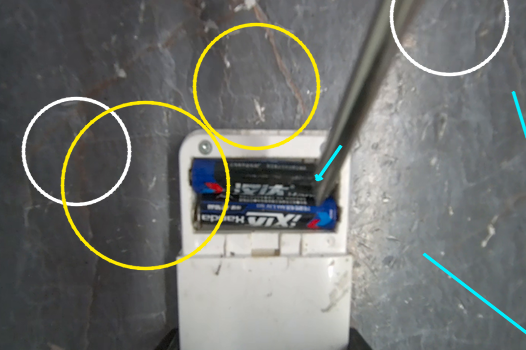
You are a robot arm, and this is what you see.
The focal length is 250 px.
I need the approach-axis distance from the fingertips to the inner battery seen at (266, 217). approximately 5 millimetres
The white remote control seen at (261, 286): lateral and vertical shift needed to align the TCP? 1 millimetre to the right, 30 millimetres up
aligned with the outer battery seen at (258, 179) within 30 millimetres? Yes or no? no
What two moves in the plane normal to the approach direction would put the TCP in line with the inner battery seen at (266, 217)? 3 millimetres to the right, 49 millimetres up
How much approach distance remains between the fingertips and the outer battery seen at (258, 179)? approximately 8 millimetres
